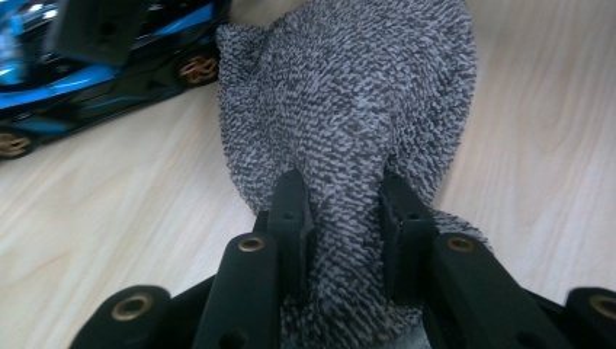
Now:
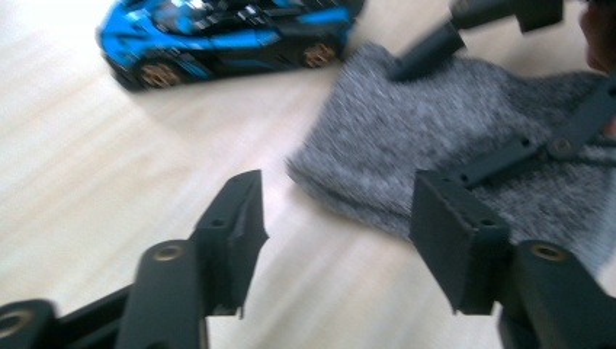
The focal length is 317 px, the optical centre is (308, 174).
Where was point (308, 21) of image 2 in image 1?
[167, 33]
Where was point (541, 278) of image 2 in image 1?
on the gripper
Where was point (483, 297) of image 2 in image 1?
on the gripper
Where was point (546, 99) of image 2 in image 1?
moved
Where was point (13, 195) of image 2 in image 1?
out of view
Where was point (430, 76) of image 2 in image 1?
moved
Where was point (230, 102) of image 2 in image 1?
[107, 153]
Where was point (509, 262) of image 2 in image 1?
on the gripper
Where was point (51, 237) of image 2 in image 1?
out of view
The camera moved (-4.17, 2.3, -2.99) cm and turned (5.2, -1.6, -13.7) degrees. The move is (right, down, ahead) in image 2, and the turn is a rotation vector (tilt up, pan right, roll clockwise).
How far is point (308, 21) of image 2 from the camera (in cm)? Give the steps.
Match in image 1: (167, 33)
Lens distortion: small
With the camera's turn undone = (167, 33) rotated by (-5.2, 1.6, 13.7) degrees = (215, 41)
Disparity in x = 215 - 308 = -93 px
Pixels from centre = 215 - 308 = -93 px
Depth = (focal length * move right - pixels from centre * move ahead) / disparity = (317 * (-4.17) - (-93) * (-2.99)) / (-93) = (-1321.89 - 278.07) / (-93) = -1599.96 / (-93) = 17.2 cm
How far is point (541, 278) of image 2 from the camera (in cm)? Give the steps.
Match in image 1: it moves with the camera, so can't triangulate
Estimated depth ≈ 5.7 cm
